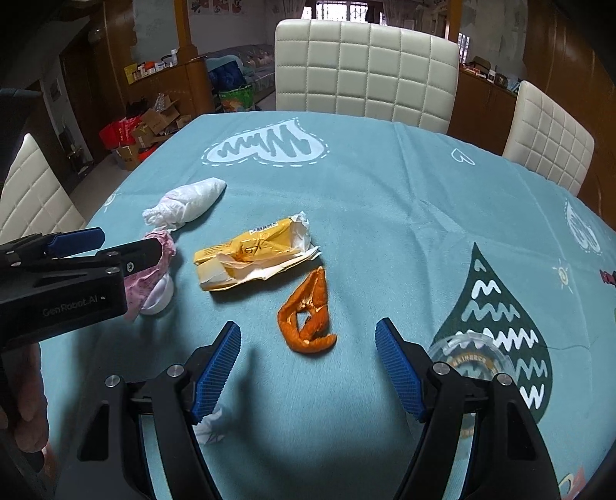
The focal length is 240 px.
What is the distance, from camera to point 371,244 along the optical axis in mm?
184

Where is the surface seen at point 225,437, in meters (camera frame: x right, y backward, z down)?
(-0.048, -0.103, 0.103)

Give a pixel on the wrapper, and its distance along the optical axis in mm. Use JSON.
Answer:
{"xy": [250, 254], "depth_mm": 156}

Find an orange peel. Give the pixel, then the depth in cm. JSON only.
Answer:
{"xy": [308, 312], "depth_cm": 15.0}

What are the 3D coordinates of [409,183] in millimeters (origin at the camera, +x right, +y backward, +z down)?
(111, -233, -85)

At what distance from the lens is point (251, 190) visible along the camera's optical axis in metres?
0.226

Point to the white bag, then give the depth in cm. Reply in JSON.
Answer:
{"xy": [185, 206], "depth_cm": 18.3}

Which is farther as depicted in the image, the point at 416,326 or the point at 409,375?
the point at 416,326

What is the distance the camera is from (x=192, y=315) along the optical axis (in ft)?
0.491

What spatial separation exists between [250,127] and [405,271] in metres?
0.323

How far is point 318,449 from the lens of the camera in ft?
0.332

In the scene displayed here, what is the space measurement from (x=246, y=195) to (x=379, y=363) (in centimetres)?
18.7

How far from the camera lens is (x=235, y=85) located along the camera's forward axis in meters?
1.941

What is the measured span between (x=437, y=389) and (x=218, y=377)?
0.085 metres

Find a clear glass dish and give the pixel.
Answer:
(470, 362)

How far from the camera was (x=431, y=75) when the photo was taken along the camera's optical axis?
1.069ft

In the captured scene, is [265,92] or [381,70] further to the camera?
[265,92]

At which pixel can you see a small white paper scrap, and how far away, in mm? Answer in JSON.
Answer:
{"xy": [210, 425], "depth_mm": 107}

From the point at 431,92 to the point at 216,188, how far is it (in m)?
0.473

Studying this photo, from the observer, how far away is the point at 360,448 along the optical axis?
0.330ft

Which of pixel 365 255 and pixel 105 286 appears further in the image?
pixel 365 255

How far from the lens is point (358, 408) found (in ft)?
0.378
